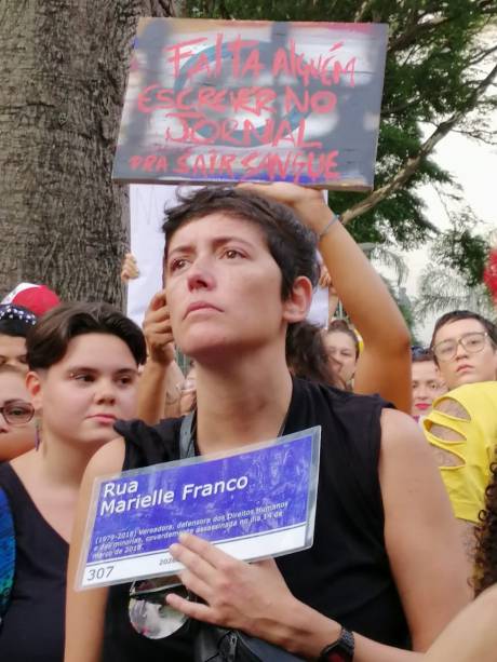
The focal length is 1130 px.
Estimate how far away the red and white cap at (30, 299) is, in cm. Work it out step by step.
Opposite edges: (11, 291), (57, 306)
True size ≈ 16.5 cm
Apparent size = √((57 − 11)² + (306 − 291)²) = 48 px
Distance from the camera = focal length × true size / apparent size = 1130 × 16.5 / 48 = 388.4 cm
